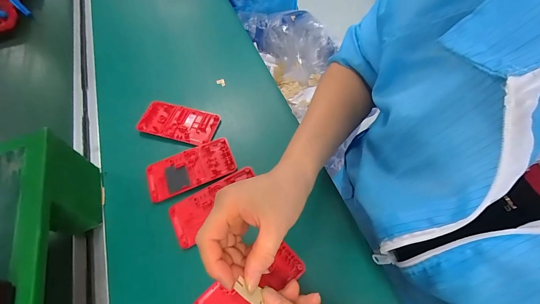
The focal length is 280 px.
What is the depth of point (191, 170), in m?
0.392
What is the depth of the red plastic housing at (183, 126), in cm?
44.4
